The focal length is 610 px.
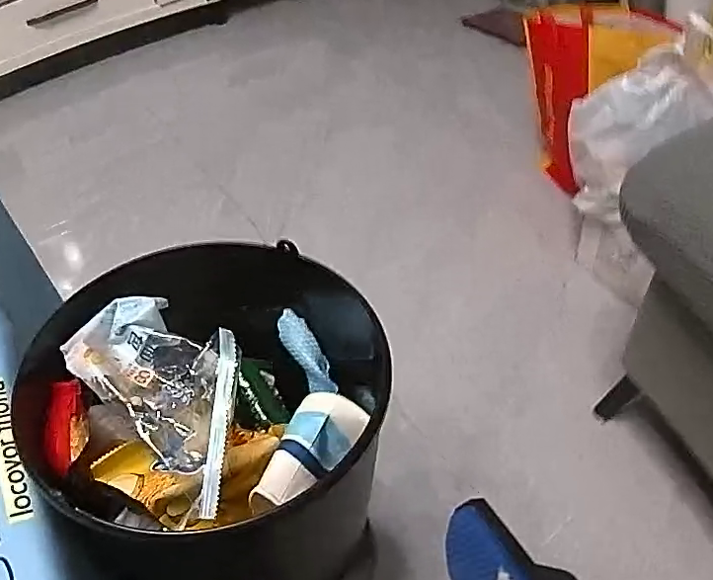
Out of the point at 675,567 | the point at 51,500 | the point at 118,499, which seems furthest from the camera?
the point at 675,567

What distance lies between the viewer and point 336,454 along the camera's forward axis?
34.3 cm

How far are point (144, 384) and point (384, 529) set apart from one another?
0.45m

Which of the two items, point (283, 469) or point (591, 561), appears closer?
point (283, 469)

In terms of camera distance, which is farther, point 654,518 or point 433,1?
point 433,1

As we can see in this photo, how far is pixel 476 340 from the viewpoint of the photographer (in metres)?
0.91

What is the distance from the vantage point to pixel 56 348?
0.35 metres

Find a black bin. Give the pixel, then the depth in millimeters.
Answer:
(260,575), 300 millimeters

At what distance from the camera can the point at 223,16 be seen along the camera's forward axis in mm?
1968

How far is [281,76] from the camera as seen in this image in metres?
1.60

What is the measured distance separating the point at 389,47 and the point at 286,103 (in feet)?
1.50

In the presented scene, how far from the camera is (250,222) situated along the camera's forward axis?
112.8 centimetres

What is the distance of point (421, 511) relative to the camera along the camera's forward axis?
0.71m

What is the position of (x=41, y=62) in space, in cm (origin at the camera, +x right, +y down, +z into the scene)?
(-97.4, -76.8, 169.1)

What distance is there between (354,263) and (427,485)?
0.42 metres

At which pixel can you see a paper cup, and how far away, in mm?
[314,452], 334 mm

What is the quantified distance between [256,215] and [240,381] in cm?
78.8

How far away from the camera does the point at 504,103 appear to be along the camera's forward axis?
146.8cm

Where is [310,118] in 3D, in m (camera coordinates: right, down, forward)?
(-0.097, -0.408, 1.413)
